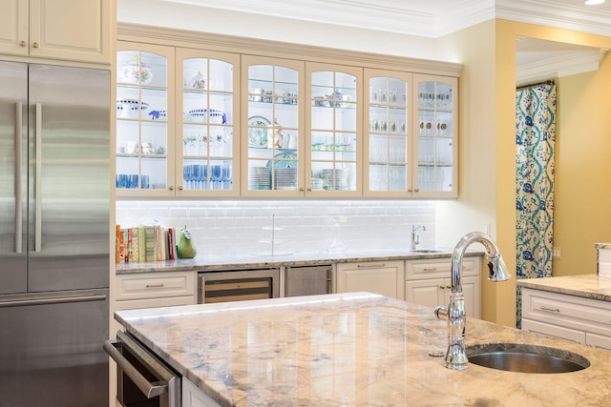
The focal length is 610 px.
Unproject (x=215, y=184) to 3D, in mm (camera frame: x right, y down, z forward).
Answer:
(-654, -138, 4426)

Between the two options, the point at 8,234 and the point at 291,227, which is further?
the point at 291,227

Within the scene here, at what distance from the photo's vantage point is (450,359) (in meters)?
1.60

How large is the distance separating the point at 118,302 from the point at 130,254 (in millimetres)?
441

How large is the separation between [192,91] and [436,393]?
342cm

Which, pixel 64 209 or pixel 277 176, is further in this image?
pixel 277 176

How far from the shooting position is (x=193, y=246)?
4457 mm

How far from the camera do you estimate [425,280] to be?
4867 mm

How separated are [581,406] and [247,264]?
3015 mm

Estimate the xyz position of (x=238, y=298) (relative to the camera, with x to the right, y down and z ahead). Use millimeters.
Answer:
(-456, 647, 4133)

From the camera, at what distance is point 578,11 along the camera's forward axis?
5270mm

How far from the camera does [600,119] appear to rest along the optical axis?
5.79 metres

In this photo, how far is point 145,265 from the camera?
3990 millimetres

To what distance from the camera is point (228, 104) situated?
4.51 meters

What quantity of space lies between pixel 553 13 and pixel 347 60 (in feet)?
6.08

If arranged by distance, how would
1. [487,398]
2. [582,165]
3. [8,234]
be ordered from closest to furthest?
[487,398]
[8,234]
[582,165]

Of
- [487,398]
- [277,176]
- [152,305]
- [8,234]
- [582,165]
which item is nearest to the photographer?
[487,398]

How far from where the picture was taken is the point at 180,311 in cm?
234

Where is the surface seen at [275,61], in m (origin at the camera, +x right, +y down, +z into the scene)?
(-0.23, -1.08, 4.65)

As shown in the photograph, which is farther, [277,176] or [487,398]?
[277,176]

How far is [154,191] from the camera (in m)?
4.20

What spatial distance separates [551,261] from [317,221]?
2.68 meters

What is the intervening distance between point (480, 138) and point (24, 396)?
12.8ft
